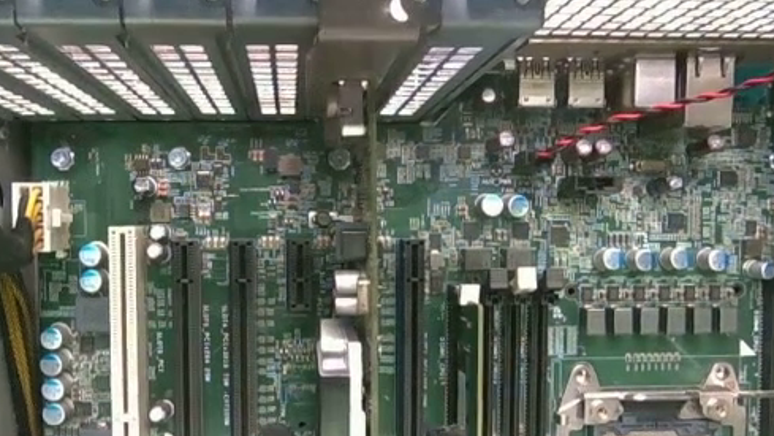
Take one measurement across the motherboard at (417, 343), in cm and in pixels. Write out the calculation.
Actual span ≈ 27.3 cm
Edges: (41, 367), (762, 322)
Span in the image = √((762 - 41)² + (367 - 322)²) = 722 px
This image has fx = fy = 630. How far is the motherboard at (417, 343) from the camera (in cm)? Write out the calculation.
Distance = focal length × actual span / span in the image = 630 × 27.3 / 722 = 23.8 cm
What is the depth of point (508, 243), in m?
0.235
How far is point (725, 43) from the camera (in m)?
0.198
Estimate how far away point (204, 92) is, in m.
0.181
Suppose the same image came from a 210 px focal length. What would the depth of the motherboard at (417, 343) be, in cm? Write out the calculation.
Distance = focal length × actual span / span in the image = 210 × 27.3 / 722 = 7.9 cm
